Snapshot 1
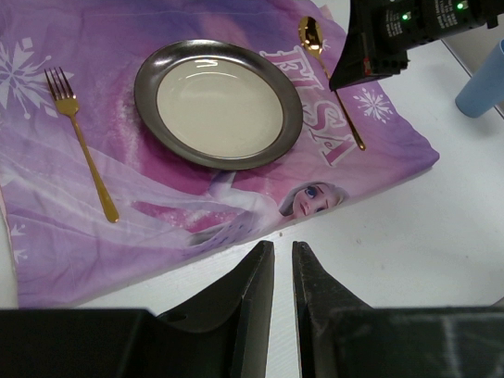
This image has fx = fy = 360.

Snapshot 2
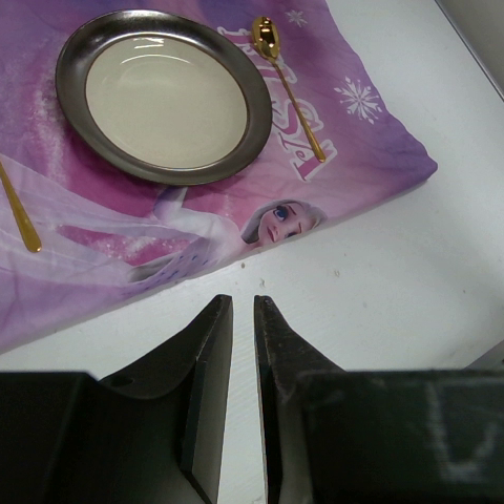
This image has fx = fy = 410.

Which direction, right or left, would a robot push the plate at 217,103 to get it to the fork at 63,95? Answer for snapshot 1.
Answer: left
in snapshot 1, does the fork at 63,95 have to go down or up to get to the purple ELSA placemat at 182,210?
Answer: down
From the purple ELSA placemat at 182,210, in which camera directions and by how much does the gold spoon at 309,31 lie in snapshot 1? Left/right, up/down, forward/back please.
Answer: 5.8 in to the right, then 10.0 in up, then 4.1 in forward
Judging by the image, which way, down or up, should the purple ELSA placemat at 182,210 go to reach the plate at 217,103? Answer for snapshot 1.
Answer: up
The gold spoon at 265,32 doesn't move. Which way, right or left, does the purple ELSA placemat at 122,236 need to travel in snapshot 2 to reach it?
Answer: right
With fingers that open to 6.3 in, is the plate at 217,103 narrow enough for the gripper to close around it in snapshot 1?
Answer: no
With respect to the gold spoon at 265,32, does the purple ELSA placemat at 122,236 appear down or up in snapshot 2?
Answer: down
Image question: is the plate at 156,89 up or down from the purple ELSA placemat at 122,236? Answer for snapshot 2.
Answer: up
